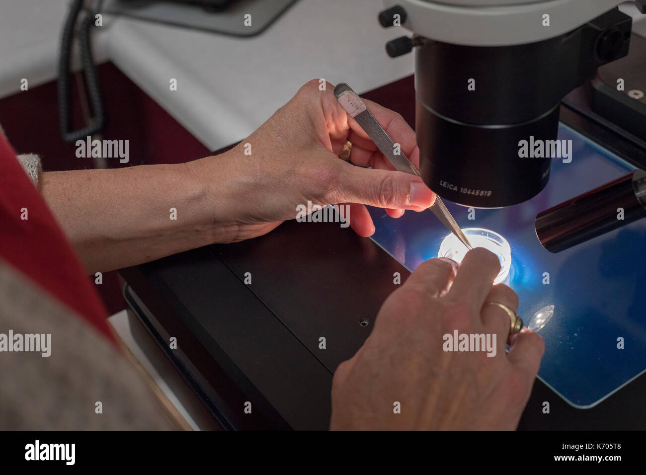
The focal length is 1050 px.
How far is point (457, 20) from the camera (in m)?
0.45
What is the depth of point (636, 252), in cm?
54.9
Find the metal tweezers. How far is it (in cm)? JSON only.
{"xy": [389, 151], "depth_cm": 56.3}
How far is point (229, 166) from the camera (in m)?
0.60
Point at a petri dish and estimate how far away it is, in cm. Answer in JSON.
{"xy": [479, 242], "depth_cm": 56.6}
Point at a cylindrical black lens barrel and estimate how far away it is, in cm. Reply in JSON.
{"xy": [492, 114], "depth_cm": 47.9}
